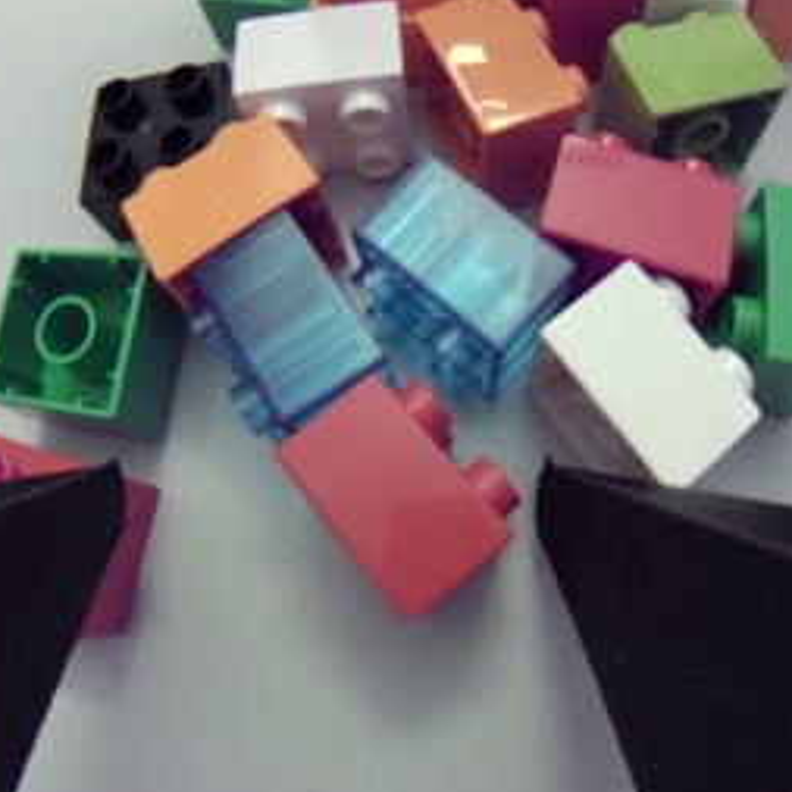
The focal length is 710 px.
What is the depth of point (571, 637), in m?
0.110
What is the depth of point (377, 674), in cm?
11.4
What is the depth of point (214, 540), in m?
0.129
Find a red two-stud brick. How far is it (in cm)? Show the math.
Position in the image: (396, 499)
Endpoints: (329, 406), (468, 576)
Span in pixels = √((468 - 329)² + (576 - 406)²) = 220 px
Actual span ≈ 3.1 cm
Distance from the camera = focal length × actual span / span in pixels = 710 × 3.1 / 220 = 10.0 cm
